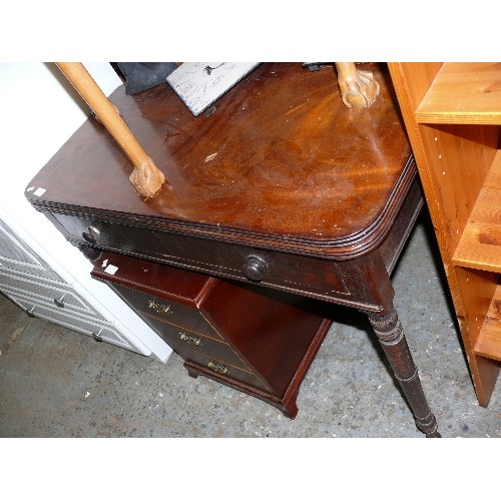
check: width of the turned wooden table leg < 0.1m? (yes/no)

Yes

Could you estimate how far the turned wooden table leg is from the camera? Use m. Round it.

2.0m

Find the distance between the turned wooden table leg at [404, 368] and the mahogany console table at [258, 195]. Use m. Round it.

0.6m

